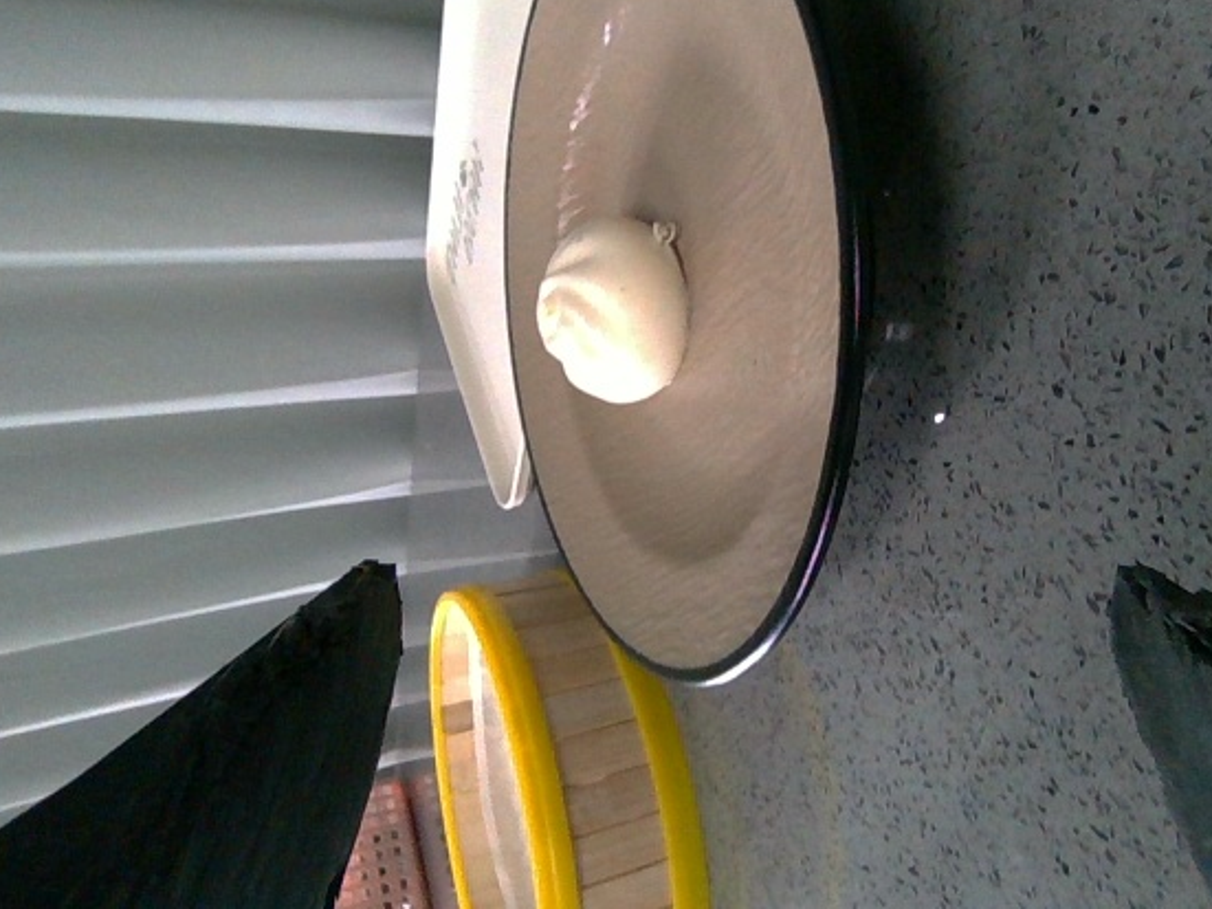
With the gripper opened to 4in, will the bun fit between the fingers?
yes

What's the depth of the bun in this frame (inches)?
around 10.0in

Do you think the plate or the tray is closer to the camera?
the plate

